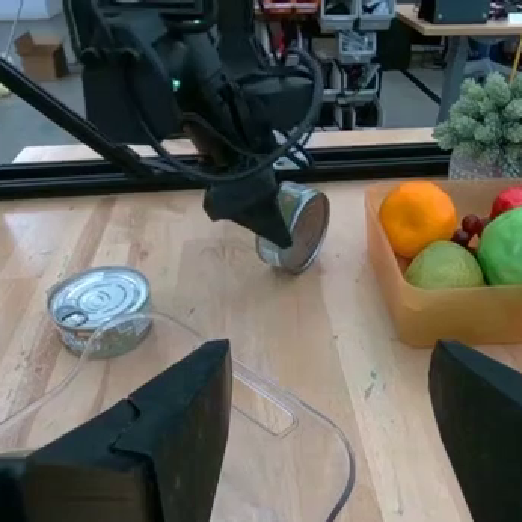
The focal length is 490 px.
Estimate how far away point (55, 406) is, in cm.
36.1
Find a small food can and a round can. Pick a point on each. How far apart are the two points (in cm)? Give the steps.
Small food can: pixel (100, 294), depth ≈ 41.3 cm
Round can: pixel (303, 202), depth ≈ 44.6 cm
Gap across the image ≈ 19.2 cm
Depth gap = 44.6 - 41.3 = 3.3 cm
Straight-line distance = sqrt(gap across the image^2 + depth gap^2) = sqrt(19.2^2 + 3.3^2) = 19.5 cm
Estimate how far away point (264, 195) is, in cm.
40.7
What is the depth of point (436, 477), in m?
0.309
